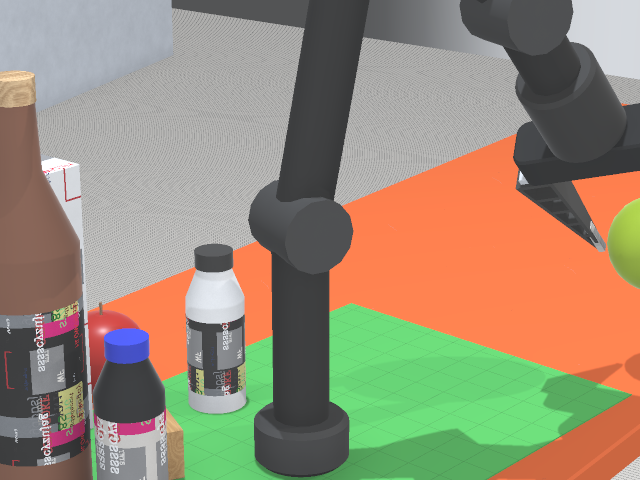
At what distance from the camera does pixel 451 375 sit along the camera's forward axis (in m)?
1.31

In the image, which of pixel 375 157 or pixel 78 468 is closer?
pixel 78 468

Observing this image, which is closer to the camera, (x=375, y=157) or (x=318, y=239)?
(x=318, y=239)

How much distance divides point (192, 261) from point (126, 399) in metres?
2.97

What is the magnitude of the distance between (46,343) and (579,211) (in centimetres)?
44.6

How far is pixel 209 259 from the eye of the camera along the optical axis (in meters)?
1.21

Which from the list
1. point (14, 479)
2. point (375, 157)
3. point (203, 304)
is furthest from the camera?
point (375, 157)

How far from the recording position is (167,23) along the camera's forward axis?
243.58 inches

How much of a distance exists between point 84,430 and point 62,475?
3.4 centimetres

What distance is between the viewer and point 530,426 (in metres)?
1.22

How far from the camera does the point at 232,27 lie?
676.8cm

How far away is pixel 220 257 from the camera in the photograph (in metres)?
1.21

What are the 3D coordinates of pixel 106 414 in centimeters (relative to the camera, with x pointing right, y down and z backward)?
(-14.2, 11.6, -105.7)

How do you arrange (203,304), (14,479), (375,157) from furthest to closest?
(375,157) → (203,304) → (14,479)

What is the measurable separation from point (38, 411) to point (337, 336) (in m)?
0.39

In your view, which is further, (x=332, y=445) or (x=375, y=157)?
(x=375, y=157)

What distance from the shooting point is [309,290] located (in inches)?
43.74

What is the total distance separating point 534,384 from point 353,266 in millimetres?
317

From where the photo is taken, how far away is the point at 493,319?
4.703 feet

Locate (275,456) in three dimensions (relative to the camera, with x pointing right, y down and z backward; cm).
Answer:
(-3.2, 15.5, -114.2)

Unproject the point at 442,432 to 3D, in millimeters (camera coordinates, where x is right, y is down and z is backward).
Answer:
(93, 147, -1214)

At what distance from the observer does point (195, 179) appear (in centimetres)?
468.0

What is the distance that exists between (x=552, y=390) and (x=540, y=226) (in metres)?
0.42
